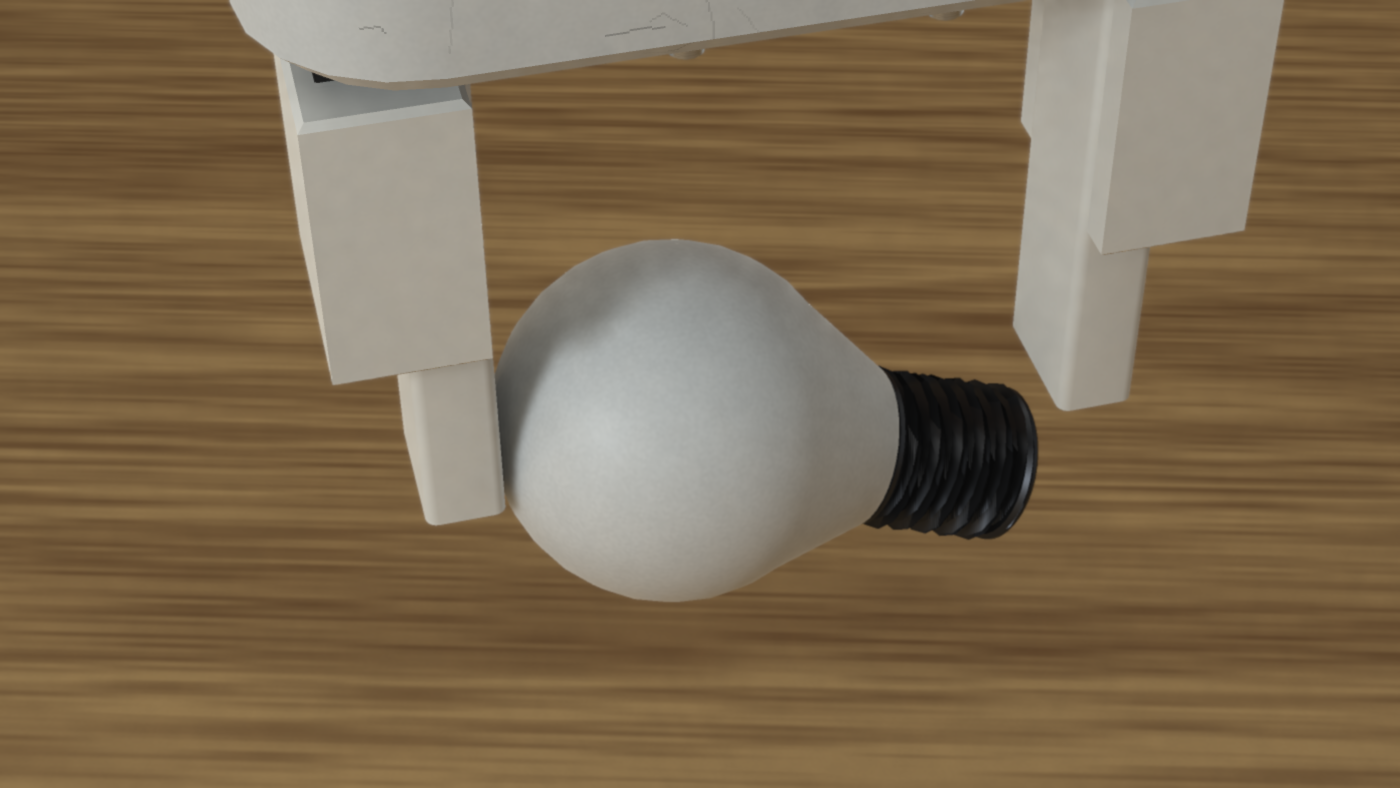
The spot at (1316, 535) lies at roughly 52 cm from the camera.
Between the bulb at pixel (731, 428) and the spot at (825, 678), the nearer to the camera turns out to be the bulb at pixel (731, 428).
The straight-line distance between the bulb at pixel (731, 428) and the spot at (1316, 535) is 21 cm.
